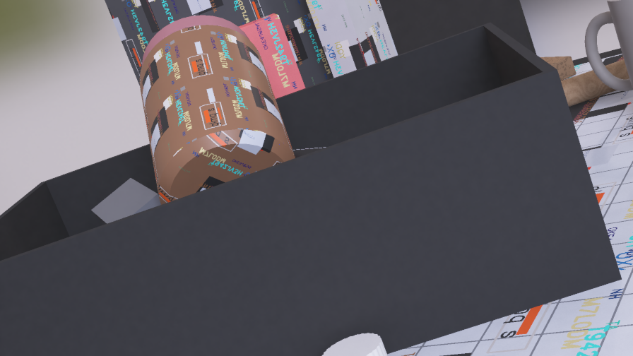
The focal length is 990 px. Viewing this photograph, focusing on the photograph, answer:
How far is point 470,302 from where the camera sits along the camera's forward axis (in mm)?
535

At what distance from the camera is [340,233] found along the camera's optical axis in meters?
0.528

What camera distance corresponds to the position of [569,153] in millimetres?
513

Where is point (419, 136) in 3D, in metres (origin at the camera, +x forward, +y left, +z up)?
(0.513, -0.054, 0.022)

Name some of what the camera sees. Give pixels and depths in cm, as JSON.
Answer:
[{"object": "jar", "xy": [208, 107], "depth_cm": 60.0}]

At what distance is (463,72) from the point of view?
2.486 feet

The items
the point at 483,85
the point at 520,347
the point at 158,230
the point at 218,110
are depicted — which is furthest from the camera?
the point at 483,85

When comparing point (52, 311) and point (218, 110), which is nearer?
point (52, 311)

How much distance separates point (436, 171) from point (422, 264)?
52mm

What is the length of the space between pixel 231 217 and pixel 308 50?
1.554 feet

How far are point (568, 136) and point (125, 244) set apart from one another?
242 millimetres

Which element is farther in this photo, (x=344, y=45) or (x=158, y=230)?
(x=344, y=45)

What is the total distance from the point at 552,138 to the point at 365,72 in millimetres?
271

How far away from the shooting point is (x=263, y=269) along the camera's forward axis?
53.5 centimetres

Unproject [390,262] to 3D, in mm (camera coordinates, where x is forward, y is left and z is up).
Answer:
(531, -40, -45)

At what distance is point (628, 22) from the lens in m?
0.764

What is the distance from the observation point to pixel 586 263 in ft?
1.728

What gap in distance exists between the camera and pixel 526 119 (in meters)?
0.509
